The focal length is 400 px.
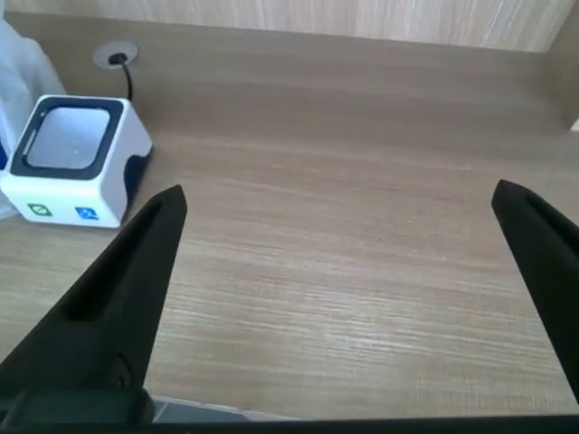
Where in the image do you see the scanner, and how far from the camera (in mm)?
(74,157), 359 mm

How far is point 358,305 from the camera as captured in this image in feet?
1.126

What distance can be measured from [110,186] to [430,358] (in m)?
0.313

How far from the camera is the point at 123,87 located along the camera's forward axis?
19.47 inches

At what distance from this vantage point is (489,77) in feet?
1.616

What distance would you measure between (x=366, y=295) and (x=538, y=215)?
259mm

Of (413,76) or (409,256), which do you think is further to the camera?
(413,76)

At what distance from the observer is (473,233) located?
0.379 metres

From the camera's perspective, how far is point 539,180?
41.2cm

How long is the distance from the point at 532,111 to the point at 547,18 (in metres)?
0.119

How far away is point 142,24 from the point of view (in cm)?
56.5

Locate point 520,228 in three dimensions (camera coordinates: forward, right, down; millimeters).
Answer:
(103, 62, 3)

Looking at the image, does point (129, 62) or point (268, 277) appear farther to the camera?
point (129, 62)

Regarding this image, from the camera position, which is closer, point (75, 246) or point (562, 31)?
point (75, 246)

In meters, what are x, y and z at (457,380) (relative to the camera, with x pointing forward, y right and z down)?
(0.309, 0.134, 0.131)

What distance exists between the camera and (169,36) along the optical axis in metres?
0.546

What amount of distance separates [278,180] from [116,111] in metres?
0.167

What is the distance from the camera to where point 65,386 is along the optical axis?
62 mm
